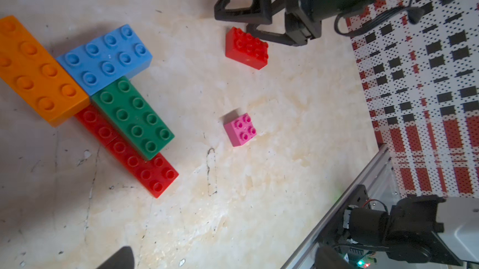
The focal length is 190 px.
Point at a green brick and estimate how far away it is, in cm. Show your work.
Location: (118, 100)
Opposite edges: (117, 130), (148, 104)
Span in pixels = √((148 − 117)² + (130 − 104)²) = 40 px
Actual span ≈ 3.3 cm
Distance from the camera = focal length × actual span ÷ span in pixels = 190 × 3.3 ÷ 40 = 15.7 cm
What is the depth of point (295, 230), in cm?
31.1
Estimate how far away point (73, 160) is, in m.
0.164
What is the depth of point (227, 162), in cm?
25.1
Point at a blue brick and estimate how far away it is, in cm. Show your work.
Location: (116, 55)
Opposite edges: (73, 77), (143, 44)
Span in pixels = √((143 − 73)² + (77 − 44)²) = 77 px
Actual span ≈ 6.1 cm
Distance from the camera = focal length × actual span ÷ span in pixels = 190 × 6.1 ÷ 77 = 15.1 cm
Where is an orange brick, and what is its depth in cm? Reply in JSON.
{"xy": [31, 83], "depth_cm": 12.6}
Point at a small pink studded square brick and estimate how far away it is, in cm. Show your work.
Location: (240, 130)
Opposite edges: (228, 136), (252, 124)
Span in pixels = √((252 − 228)² + (136 − 124)²) = 27 px
Actual span ≈ 3.6 cm
Distance from the camera = focal length × actual span ÷ span in pixels = 190 × 3.6 ÷ 27 = 25.3 cm
